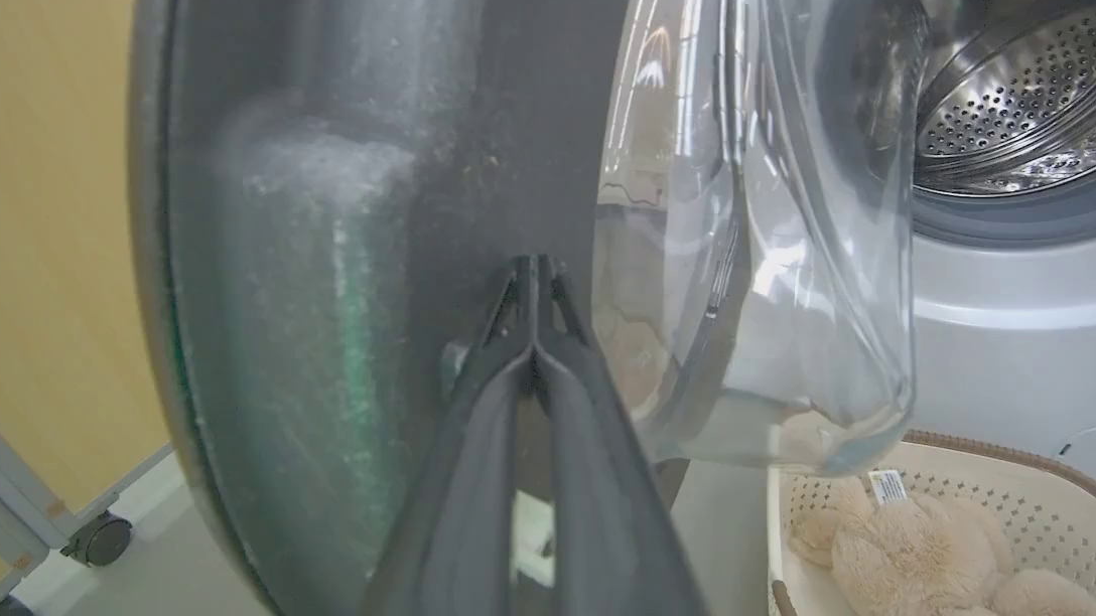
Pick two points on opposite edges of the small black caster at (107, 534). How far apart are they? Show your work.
True size ≈ 7.1 cm
Opposite edges: (80, 562), (123, 519)
Size in pixels = √((123 − 80)² + (562 − 519)²) = 61 px
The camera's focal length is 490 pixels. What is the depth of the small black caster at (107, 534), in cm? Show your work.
Depth = focal length × true size ÷ size in pixels = 490 × 7.1 ÷ 61 = 57.0 cm
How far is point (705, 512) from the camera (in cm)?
57.7
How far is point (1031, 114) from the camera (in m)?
0.417
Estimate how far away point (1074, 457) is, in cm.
48.7
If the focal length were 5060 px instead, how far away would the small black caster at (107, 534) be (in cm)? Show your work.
Depth = focal length × true size ÷ size in pixels = 5060 × 7.1 ÷ 61 = 589.0 cm
